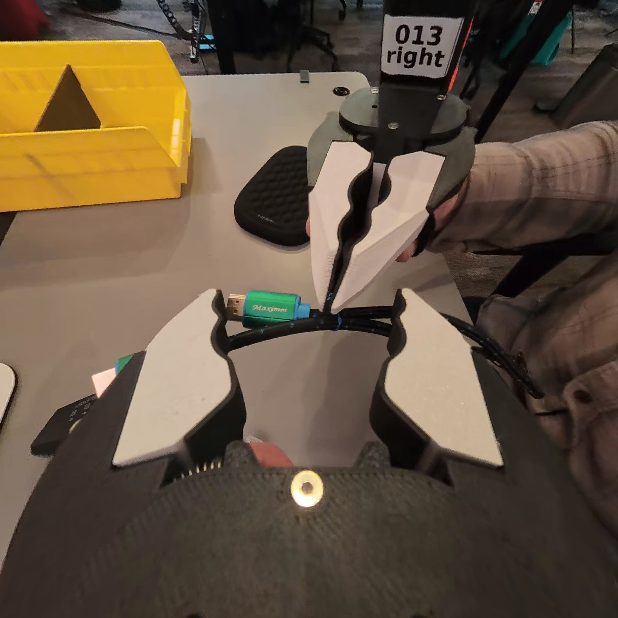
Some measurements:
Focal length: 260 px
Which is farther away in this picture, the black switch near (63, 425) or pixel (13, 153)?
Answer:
Pixel (13, 153).
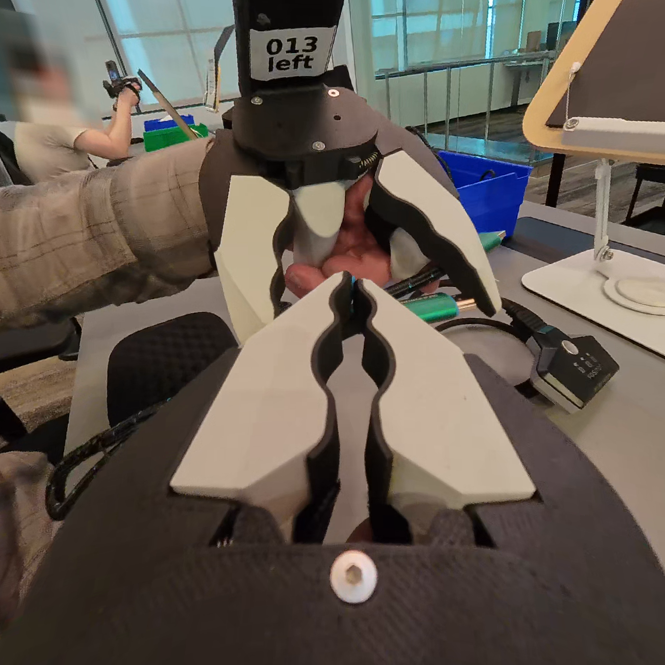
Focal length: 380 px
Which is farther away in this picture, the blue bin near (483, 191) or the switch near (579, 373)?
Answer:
The blue bin.
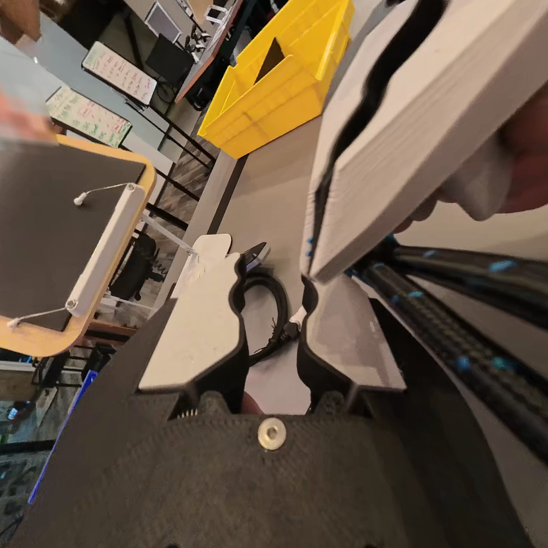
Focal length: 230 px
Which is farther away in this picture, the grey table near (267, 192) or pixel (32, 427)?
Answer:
Pixel (32, 427).
